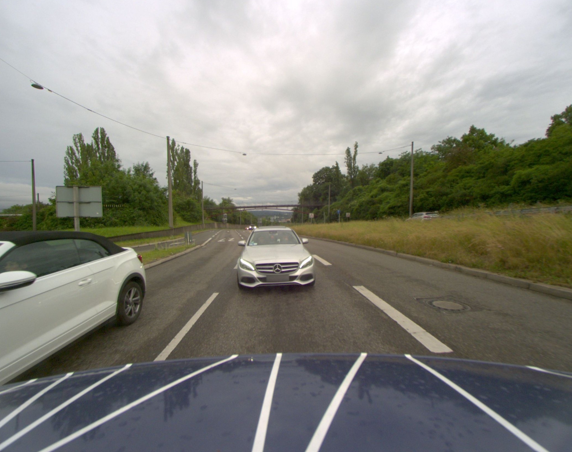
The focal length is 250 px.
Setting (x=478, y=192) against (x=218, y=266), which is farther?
(x=478, y=192)

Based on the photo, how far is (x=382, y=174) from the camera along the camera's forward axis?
7242 cm

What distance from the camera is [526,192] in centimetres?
2300

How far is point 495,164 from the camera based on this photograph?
28.5 m

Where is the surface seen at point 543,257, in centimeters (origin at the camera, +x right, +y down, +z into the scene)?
(600, 73, 601)

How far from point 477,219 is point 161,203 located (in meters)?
34.8

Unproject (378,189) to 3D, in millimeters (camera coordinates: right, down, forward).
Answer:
(18840, -7366, 51779)

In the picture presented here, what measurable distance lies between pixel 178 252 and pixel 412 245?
12.0 meters

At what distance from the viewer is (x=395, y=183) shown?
51944 millimetres

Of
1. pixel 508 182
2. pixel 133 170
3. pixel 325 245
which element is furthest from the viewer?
pixel 133 170

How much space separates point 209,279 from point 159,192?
30778 mm

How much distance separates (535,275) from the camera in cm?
586

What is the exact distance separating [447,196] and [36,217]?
51743 millimetres

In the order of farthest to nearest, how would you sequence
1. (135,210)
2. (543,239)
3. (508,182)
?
(135,210)
(508,182)
(543,239)

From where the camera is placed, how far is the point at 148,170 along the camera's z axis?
36.9m

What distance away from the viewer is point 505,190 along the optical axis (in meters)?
24.9

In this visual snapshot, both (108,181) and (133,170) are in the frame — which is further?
(133,170)

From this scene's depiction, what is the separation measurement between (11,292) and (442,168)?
52.1m

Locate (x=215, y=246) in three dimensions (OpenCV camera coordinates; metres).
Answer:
(-5.36, 1.58, 18.72)

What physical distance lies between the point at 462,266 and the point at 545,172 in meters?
23.4

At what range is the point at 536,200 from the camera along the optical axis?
73.7ft

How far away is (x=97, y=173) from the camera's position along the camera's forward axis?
29034 mm
